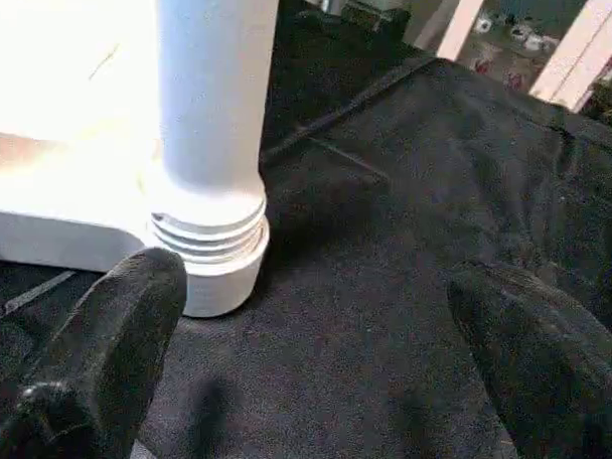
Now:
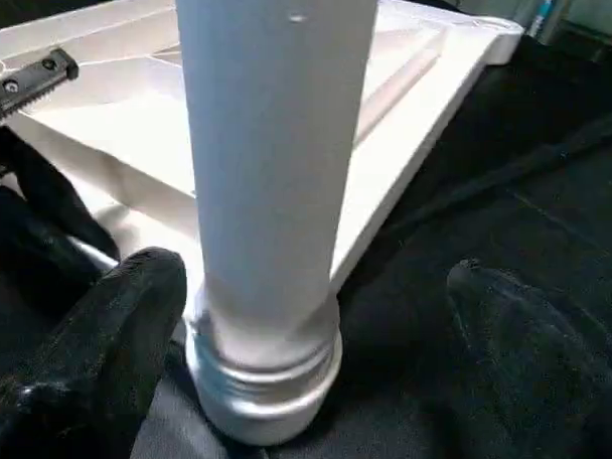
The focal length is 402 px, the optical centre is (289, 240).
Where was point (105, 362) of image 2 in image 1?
on the gripper
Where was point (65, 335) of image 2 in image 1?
on the gripper
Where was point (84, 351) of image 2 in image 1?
on the gripper
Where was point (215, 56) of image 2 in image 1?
moved
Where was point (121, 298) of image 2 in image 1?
on the gripper
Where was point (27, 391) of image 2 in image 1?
on the gripper
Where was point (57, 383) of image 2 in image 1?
on the gripper
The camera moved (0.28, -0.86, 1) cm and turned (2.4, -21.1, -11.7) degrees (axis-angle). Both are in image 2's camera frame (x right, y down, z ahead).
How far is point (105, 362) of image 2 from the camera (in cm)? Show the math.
Match in image 1: it moves with the camera, so can't triangulate
Depth by eye ~ 6.1 cm
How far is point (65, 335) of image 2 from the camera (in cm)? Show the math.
Match in image 1: it moves with the camera, so can't triangulate
Depth by eye ~ 6.4 cm
